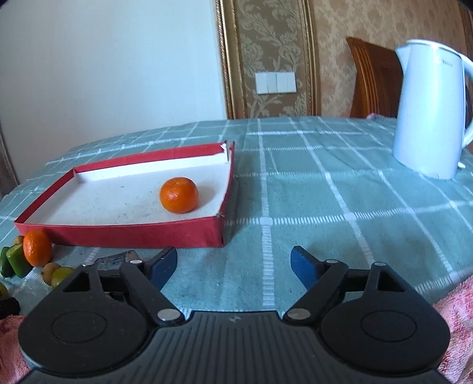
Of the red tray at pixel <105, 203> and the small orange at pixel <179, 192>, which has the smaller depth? The small orange
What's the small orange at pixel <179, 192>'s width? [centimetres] 4.4 centimetres
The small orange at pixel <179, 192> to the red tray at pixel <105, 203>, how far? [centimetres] 13.7 centimetres
